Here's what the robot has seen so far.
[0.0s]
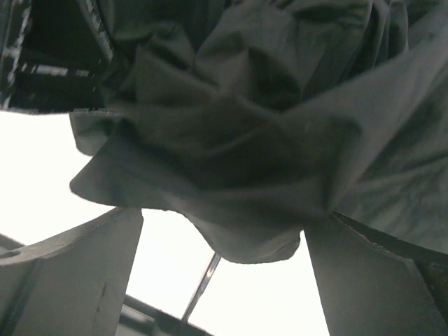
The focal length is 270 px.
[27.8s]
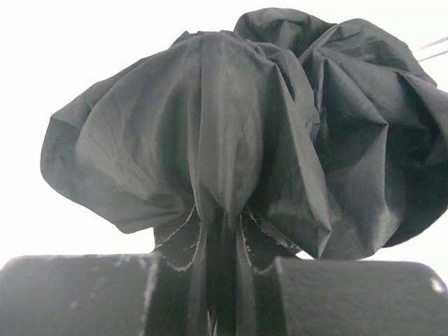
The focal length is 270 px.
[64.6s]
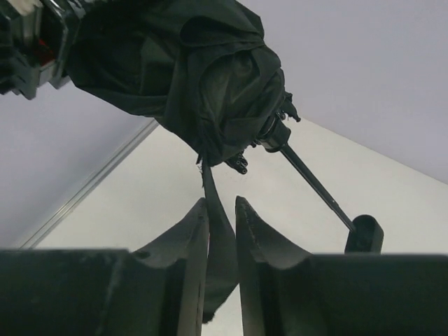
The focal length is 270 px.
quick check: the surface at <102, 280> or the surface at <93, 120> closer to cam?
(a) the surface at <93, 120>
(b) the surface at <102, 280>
b
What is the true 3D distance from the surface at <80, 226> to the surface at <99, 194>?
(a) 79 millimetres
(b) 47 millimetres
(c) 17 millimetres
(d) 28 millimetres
a
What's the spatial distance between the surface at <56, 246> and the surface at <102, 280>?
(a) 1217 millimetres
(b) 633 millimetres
b
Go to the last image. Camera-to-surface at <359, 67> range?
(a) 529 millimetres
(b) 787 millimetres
a
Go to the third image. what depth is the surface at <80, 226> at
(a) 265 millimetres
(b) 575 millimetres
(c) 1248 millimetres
b
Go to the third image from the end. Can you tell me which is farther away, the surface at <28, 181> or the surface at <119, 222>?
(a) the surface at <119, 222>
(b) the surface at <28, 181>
b
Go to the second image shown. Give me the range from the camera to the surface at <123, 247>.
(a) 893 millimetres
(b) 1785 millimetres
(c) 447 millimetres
c
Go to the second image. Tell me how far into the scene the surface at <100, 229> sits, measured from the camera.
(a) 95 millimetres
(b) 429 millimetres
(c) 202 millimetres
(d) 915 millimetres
b
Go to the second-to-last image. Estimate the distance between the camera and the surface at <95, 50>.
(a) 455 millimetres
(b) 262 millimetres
a
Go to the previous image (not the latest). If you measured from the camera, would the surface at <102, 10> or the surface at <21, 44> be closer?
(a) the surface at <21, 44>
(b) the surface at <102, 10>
a
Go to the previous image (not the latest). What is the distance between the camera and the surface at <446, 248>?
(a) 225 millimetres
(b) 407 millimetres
b
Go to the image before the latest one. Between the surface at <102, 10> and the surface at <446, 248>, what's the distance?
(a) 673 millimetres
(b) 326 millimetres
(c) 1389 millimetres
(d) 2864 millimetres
a
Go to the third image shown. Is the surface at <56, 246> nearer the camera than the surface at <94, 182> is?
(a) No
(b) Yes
b
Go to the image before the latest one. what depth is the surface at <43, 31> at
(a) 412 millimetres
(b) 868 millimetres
a
